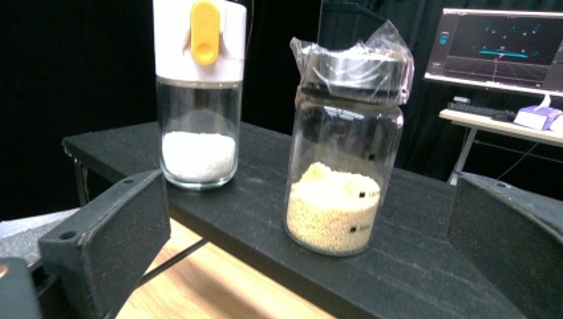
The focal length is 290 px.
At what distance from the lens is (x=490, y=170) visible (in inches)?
62.30

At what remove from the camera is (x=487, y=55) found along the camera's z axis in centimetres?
140.5

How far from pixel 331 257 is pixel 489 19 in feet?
5.613

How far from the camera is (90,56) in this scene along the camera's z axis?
1006 mm

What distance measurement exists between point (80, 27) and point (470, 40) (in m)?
1.689

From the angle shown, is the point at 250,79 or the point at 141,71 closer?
the point at 141,71

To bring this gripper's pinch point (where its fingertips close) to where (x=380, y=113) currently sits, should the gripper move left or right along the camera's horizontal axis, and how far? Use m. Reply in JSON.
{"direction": "right", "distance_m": 0.038}

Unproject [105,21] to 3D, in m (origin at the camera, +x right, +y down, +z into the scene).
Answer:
(-0.613, -0.481, 1.000)

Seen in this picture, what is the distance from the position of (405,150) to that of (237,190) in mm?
1943

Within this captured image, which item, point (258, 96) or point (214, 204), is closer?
point (214, 204)

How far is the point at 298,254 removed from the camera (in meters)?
0.164

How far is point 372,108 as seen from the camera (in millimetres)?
135

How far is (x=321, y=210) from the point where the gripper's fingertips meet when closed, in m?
0.050

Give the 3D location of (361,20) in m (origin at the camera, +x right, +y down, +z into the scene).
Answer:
(0.393, -0.673, 1.393)

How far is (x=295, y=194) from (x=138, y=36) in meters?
1.192

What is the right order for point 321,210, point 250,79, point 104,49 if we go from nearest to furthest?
1. point 321,210
2. point 104,49
3. point 250,79

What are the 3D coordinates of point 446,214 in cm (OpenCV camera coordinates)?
(12.9, 4.3, 22.3)

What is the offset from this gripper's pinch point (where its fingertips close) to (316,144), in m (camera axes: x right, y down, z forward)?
(0.009, -0.014, 0.035)

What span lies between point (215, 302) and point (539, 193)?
1815mm

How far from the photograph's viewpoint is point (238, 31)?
18.3cm

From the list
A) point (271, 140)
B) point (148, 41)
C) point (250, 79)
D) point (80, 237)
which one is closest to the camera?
point (80, 237)

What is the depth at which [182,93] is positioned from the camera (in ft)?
0.605

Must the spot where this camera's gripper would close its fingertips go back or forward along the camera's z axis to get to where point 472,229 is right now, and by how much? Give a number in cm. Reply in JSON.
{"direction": "back", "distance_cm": 3.3}

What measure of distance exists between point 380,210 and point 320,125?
0.110 m

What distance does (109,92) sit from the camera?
1.094 m

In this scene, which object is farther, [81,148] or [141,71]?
[141,71]

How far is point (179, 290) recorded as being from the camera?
394 mm
